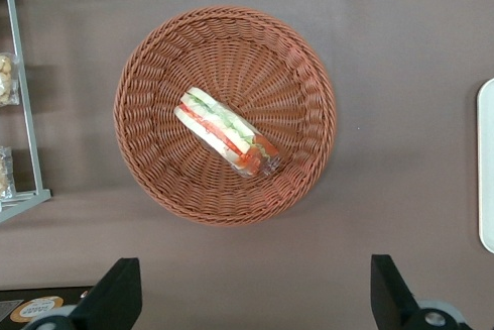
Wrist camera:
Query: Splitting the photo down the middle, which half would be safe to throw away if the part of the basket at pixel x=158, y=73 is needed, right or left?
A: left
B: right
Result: B
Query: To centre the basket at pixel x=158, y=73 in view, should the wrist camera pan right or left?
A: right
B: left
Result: B
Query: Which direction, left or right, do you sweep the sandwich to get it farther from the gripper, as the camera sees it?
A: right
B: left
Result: B
